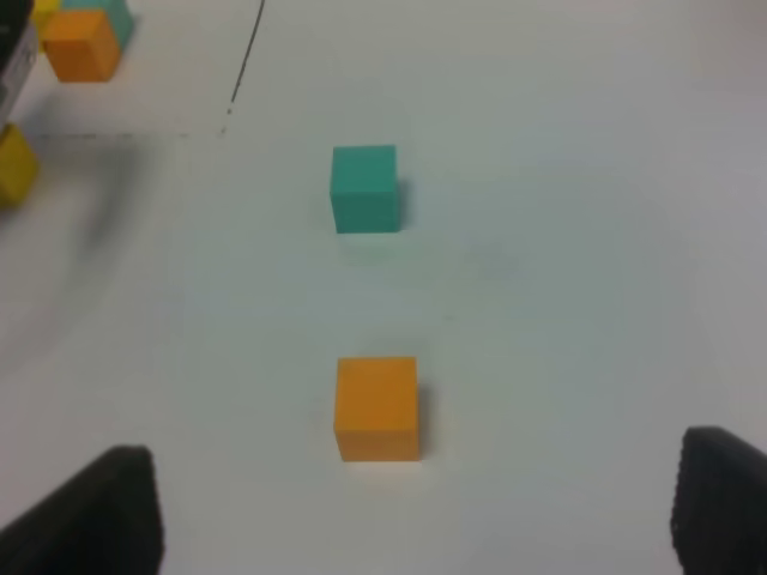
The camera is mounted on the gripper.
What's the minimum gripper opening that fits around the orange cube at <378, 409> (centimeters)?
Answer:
It measures about 4.1 cm.
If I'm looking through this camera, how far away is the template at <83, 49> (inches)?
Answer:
Looks like 22.3 in.
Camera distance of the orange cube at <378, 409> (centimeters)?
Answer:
About 34.8 cm from the camera.
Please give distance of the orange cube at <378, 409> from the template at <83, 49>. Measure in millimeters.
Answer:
I get 401 mm.
